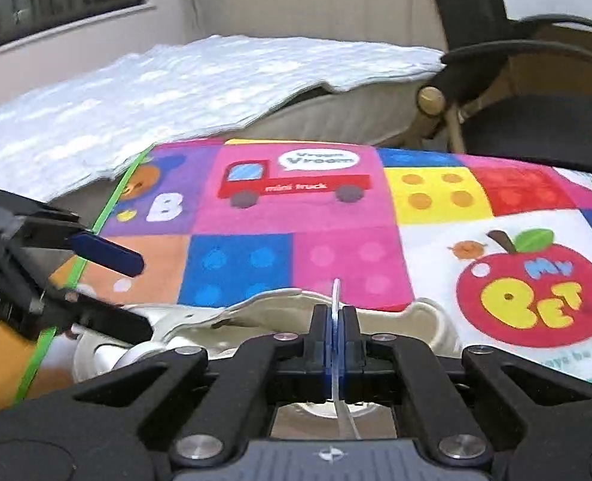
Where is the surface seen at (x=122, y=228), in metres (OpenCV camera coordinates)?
(-0.181, -0.010, 0.441)

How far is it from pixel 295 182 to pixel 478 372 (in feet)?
1.304

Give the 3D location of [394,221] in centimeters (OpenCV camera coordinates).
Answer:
(9.1, -1.8, 40.9)

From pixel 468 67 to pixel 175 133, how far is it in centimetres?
52.4

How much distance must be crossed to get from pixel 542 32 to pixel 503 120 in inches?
16.18

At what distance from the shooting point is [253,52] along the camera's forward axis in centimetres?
144.6

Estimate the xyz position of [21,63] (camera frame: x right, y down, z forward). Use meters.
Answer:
(-1.691, -1.025, 2.184)

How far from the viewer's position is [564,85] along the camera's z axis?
1.211 m

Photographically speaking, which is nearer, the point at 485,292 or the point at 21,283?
the point at 21,283

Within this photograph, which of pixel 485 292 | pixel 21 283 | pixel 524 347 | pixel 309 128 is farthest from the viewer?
pixel 309 128

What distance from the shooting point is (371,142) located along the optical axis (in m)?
1.032

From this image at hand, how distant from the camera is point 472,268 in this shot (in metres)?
0.346

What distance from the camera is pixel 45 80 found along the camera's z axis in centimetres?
231.2

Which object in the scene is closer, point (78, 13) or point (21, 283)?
point (21, 283)

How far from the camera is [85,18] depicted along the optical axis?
2366 millimetres

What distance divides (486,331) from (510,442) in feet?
0.829

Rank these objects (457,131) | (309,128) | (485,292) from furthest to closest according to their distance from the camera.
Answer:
(309,128) > (457,131) > (485,292)

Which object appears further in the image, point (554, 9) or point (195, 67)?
point (195, 67)

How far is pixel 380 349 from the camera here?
3.87 inches

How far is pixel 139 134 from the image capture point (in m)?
0.814

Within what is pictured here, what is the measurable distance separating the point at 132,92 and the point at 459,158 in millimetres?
995

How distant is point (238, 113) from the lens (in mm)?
837
